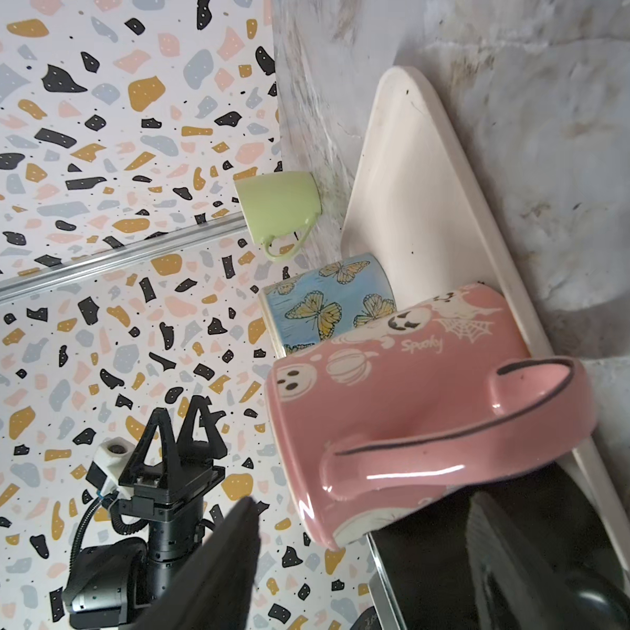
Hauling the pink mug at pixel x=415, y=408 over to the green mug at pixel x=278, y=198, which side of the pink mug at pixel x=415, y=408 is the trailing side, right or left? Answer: Right.
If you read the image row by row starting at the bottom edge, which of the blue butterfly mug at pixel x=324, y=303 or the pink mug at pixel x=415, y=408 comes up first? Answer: The pink mug.
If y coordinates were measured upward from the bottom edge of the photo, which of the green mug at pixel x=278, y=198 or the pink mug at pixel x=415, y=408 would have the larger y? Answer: The green mug.
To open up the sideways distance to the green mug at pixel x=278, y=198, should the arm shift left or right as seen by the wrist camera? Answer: Right.
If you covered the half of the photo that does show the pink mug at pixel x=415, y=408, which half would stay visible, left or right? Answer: Left.
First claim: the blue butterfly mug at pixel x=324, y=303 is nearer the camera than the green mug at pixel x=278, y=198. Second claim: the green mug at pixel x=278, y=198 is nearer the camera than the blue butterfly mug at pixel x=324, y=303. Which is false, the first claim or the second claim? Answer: The second claim.
